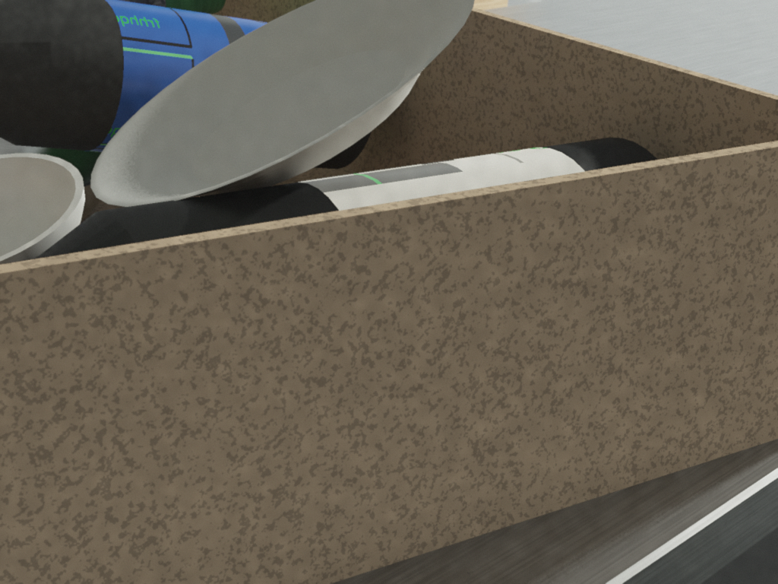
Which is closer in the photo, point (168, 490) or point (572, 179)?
point (168, 490)

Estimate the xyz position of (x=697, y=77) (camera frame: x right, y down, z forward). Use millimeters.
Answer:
(130, -90, 556)

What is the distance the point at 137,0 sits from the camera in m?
0.74

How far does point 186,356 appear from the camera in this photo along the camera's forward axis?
0.35 metres

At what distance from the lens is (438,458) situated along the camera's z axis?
419 mm

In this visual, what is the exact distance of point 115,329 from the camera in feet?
1.12

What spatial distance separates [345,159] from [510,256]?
33.9cm

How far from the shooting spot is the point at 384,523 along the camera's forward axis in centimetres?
41.6

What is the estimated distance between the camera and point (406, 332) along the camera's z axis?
39.4 cm

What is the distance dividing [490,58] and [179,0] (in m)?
0.20

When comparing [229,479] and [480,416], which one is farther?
[480,416]

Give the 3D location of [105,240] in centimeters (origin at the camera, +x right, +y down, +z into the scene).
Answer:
(-9.4, -1.7, 44.1)

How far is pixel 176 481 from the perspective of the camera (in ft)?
1.21

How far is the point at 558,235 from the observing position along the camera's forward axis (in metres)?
0.41

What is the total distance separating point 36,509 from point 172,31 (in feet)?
1.18

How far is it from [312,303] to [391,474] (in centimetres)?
6.9

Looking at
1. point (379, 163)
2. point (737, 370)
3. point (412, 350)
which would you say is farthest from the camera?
point (379, 163)
